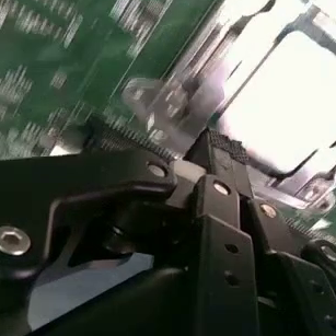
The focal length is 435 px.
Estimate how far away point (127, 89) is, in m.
0.16
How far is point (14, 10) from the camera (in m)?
0.14
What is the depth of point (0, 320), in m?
0.07
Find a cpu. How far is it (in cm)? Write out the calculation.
Position in the image: (293, 102)
Endpoints: (253, 157), (335, 56)
Span in pixels = √((335 - 253)² + (157 - 56)²) = 130 px
Physical span ≈ 4.7 cm
Depth = focal length · physical span / span in pixels = 435 · 4.7 / 130 = 15.7 cm
